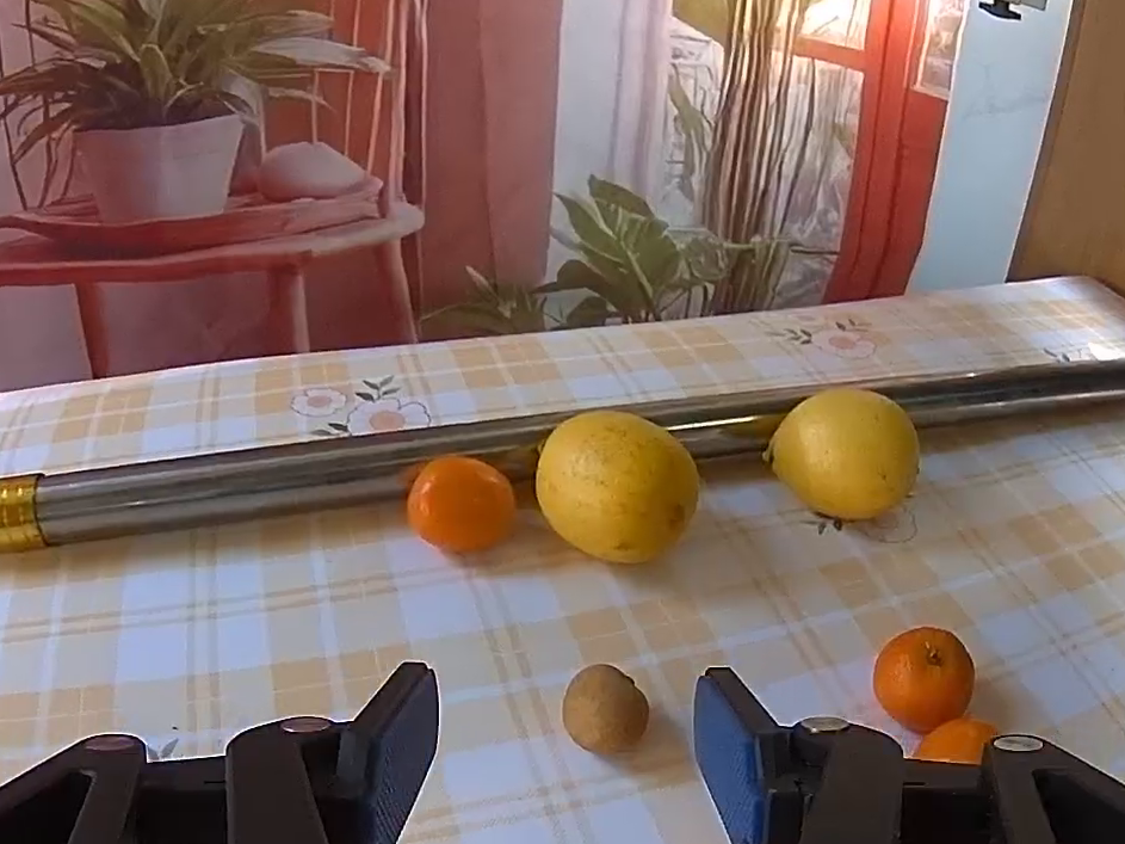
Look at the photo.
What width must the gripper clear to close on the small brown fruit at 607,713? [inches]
1.1
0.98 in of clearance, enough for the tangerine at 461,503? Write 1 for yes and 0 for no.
0
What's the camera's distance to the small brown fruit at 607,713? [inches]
10.2
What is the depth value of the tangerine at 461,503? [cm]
32.7
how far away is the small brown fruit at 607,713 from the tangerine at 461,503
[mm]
103
